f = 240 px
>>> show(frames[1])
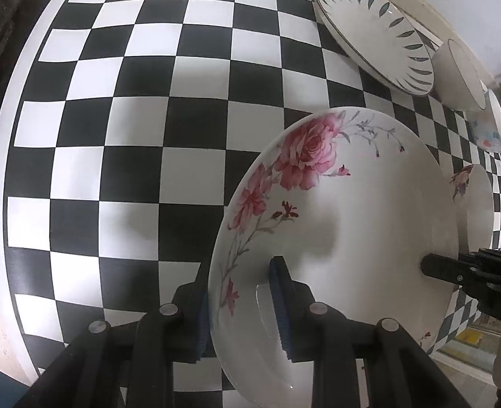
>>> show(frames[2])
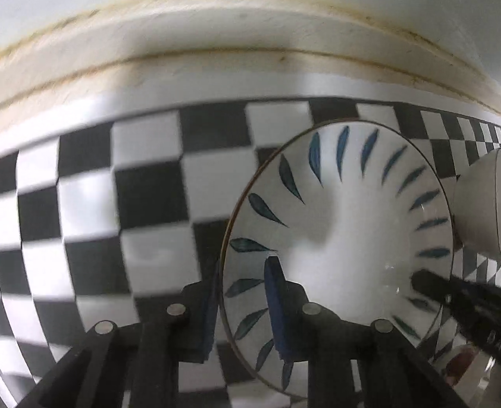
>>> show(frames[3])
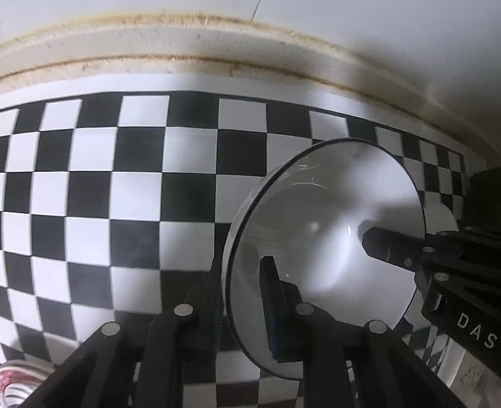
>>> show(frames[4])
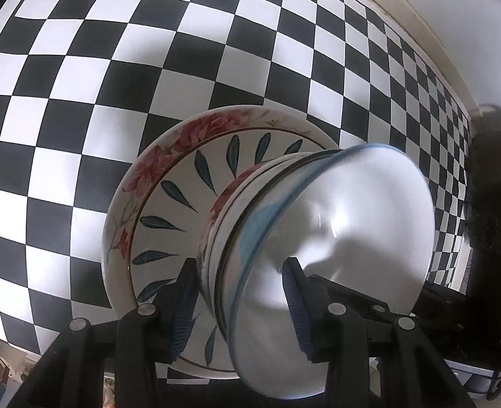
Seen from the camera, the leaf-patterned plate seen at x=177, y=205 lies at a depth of 14 cm.
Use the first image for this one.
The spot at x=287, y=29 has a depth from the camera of 19 cm.
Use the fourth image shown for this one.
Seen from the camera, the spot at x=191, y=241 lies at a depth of 15 cm.
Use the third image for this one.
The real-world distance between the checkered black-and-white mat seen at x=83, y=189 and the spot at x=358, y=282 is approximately 23 cm.
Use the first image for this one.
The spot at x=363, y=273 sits 16 cm from the camera.
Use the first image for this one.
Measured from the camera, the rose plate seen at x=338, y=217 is 15 cm away.
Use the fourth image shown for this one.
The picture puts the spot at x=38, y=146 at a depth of 13 cm.
